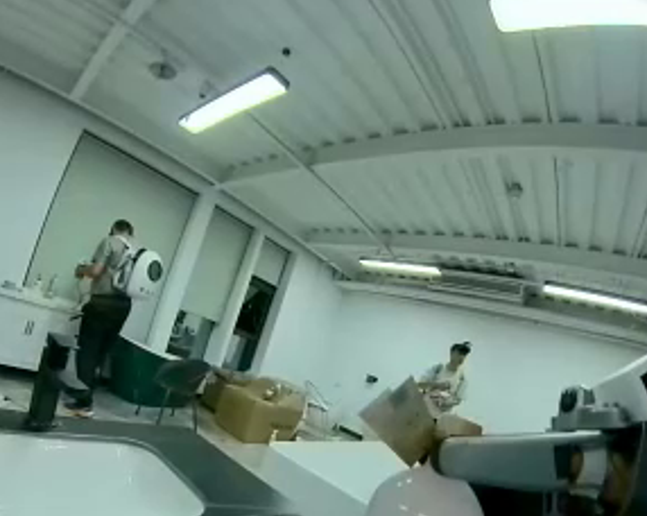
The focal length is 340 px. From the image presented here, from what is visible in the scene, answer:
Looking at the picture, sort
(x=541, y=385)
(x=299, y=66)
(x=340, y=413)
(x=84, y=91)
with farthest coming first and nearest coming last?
(x=340, y=413) → (x=541, y=385) → (x=84, y=91) → (x=299, y=66)

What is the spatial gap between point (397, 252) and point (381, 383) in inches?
75.69

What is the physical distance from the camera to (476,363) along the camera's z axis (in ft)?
14.101

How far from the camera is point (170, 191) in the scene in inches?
154.03

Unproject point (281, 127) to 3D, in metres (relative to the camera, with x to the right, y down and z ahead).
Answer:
(-0.350, -1.171, 3.082)

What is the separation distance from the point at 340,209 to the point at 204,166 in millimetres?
1648

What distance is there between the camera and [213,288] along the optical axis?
170.88 inches

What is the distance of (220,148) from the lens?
3.650m

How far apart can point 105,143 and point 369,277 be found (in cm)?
392.9

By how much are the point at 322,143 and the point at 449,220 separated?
1538 millimetres

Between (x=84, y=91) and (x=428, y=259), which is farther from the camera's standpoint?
(x=428, y=259)

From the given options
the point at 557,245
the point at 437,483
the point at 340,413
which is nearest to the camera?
the point at 437,483

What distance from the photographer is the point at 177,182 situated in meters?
3.939

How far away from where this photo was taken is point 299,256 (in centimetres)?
501.0

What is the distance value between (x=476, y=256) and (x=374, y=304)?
6.475ft

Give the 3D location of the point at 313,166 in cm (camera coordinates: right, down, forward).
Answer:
(-8.3, -83.2, 317.1)

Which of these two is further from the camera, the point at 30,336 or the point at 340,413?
the point at 340,413

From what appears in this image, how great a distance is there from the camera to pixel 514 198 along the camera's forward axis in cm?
286.3

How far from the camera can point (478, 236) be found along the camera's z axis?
12.237 feet

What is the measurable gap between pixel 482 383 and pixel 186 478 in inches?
177.14

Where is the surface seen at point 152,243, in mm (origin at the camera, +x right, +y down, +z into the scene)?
(-1960, -238, 3729)

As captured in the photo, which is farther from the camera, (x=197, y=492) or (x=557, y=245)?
(x=557, y=245)

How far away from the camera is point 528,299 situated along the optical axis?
14.400ft
